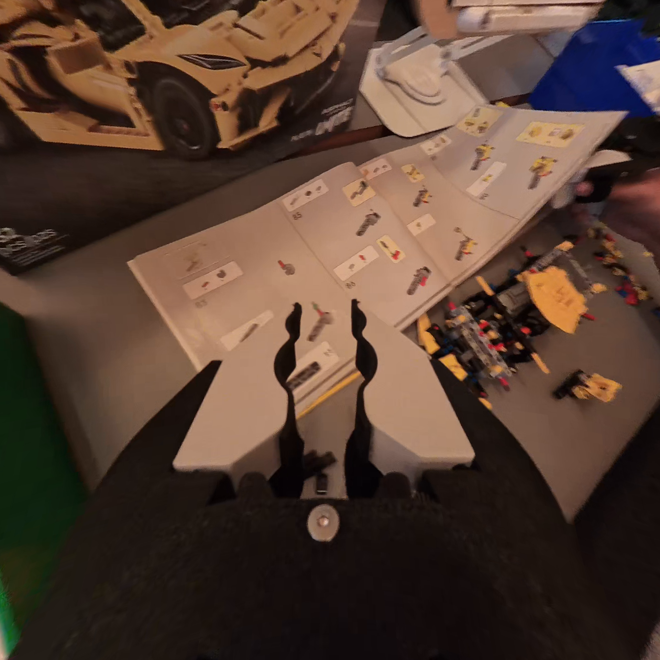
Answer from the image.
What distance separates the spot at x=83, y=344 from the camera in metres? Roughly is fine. 0.22 m, roughly.
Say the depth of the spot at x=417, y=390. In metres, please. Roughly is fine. Approximately 0.08 m.
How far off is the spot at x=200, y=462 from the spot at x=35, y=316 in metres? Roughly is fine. Straight line: 0.26 m.
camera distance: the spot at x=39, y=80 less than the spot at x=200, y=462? No.
